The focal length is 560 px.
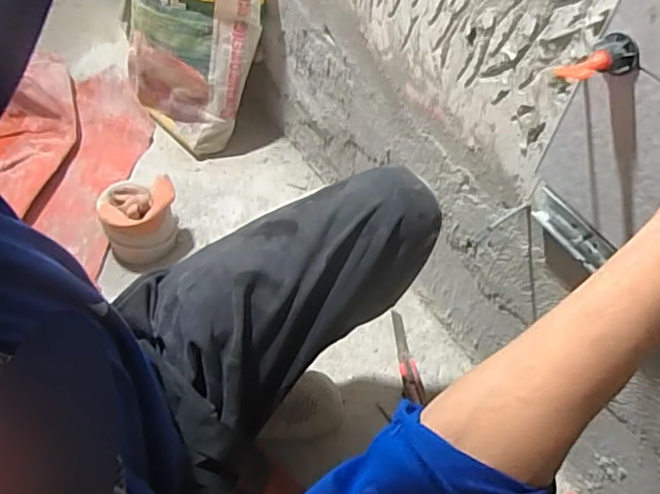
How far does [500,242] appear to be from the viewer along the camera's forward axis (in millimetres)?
677

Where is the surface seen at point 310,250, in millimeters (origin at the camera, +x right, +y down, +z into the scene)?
(-19, 3, 541)

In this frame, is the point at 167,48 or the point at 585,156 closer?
the point at 585,156

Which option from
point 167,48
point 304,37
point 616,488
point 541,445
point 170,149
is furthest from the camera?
point 170,149

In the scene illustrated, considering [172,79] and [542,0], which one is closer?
[542,0]

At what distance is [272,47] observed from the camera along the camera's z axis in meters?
1.040

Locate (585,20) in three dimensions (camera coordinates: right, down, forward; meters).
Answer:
(0.215, -0.190, 0.470)

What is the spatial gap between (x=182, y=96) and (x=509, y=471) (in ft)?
3.138

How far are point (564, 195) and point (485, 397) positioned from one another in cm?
29.0

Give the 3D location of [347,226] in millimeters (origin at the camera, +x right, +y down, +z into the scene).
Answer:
(17, -20, 539)

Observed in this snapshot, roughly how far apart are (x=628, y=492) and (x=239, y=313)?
0.505 meters

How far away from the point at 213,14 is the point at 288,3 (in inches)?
5.58

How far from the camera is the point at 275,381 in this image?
541 mm

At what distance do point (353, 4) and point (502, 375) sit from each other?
59.7 cm

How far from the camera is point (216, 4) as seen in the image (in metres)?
0.947

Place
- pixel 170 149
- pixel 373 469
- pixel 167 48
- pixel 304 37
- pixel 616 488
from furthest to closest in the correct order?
1. pixel 170 149
2. pixel 167 48
3. pixel 304 37
4. pixel 616 488
5. pixel 373 469

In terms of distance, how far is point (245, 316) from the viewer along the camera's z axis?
53.7cm

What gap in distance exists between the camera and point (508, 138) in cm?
60.6

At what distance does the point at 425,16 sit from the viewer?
2.107 feet

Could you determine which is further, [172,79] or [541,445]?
[172,79]

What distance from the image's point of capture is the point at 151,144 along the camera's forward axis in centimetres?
114.7

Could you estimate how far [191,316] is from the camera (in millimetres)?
535

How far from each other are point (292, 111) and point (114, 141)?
377 millimetres
